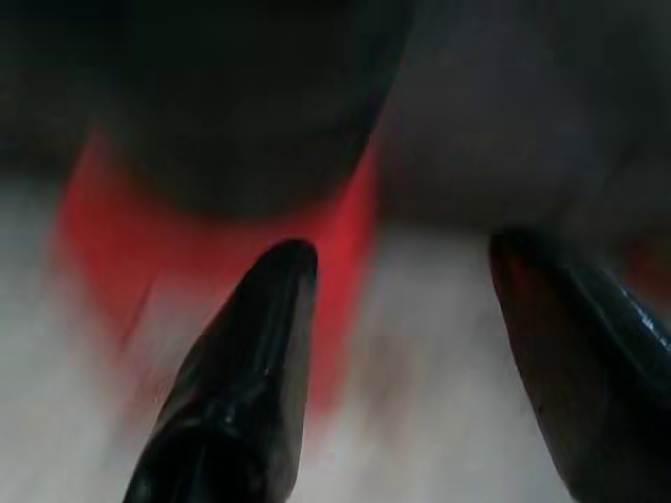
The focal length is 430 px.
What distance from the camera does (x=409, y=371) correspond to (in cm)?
79.8

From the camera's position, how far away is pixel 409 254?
0.868m

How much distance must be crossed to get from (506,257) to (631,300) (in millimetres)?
26

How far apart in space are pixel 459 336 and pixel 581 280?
31.64 inches

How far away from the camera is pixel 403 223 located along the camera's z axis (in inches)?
34.58

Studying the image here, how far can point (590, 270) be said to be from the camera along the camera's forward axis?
0.235ft

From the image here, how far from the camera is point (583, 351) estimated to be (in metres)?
0.064

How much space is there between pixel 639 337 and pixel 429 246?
827 mm

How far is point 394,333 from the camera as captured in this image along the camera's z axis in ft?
2.675

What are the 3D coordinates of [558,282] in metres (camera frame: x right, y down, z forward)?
(0.038, 0.006, 0.071)

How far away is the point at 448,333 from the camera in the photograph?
82.7 centimetres

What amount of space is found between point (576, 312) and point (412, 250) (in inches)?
32.00

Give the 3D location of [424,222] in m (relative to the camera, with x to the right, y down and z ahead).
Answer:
(0.187, -0.052, 0.885)

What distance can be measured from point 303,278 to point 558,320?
44 millimetres

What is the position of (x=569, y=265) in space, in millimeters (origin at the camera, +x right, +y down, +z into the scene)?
(41, 3, 73)

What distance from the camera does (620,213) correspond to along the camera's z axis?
37.69 inches

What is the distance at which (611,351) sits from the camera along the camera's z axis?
0.060 meters
